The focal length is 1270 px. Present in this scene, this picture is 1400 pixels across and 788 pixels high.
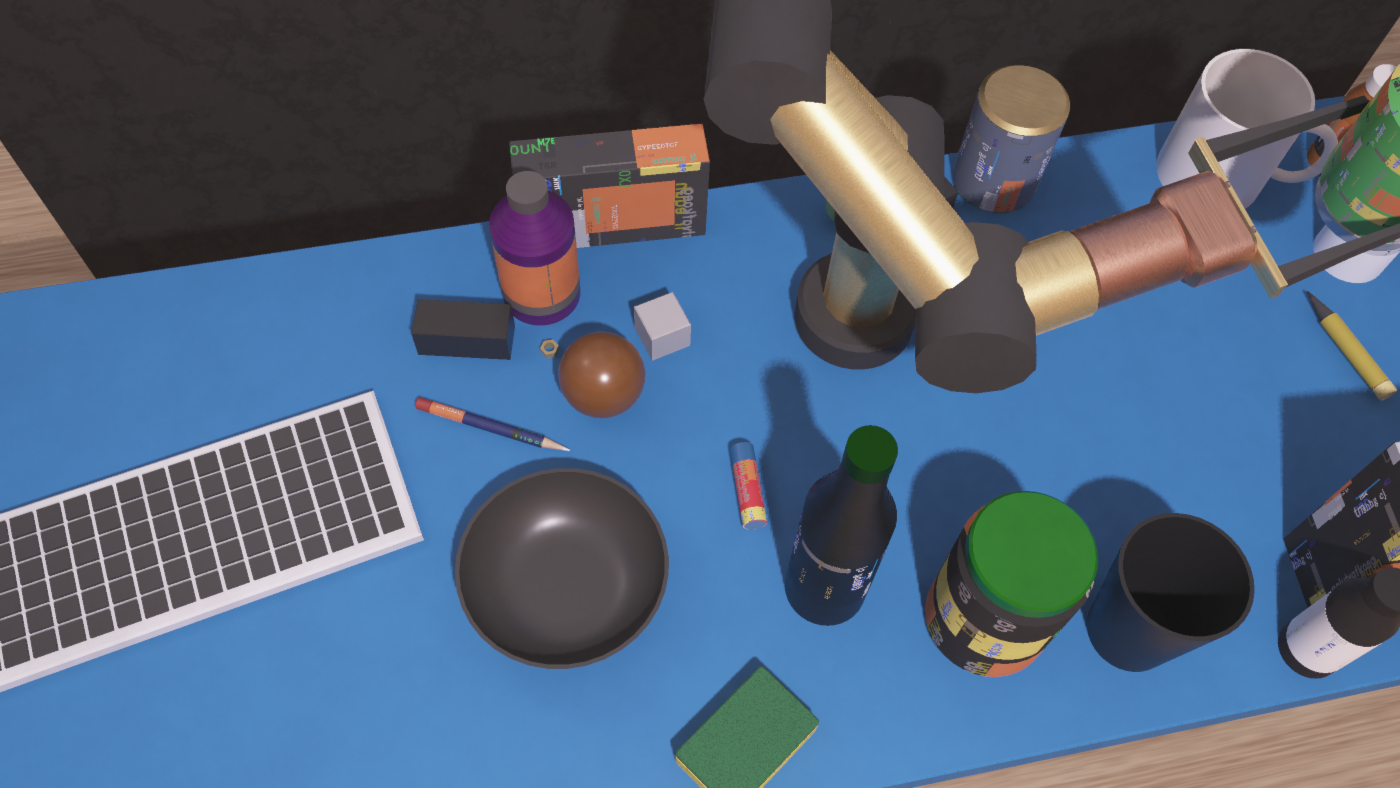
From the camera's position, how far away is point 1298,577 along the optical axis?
37.38 inches

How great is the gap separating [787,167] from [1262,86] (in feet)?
2.212

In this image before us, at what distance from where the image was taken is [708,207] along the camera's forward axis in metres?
1.099

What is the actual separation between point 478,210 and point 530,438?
69.1 cm

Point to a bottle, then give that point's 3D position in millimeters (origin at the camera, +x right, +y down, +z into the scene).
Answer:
(1343, 625), at (426, 153, 844)

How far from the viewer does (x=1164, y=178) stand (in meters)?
1.120

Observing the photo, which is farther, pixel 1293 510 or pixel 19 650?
pixel 1293 510

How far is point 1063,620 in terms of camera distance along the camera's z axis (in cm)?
80.7

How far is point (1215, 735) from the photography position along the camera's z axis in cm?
153.9

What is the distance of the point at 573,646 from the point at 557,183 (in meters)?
0.356

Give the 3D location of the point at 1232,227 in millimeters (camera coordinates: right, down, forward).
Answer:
(332, -104, 794)

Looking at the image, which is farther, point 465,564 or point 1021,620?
point 465,564

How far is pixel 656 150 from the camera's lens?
1.002m

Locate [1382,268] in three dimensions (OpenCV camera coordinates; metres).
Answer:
(0.572, -0.105, 1.069)

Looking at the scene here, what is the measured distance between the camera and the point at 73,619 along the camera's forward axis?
0.894 m

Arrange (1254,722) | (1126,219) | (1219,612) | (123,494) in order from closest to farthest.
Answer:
(1126,219) < (1219,612) < (123,494) < (1254,722)

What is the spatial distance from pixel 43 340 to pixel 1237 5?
136.4cm

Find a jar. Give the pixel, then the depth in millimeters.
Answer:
(1011,583), 797 millimeters

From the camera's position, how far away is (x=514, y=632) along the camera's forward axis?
0.901m
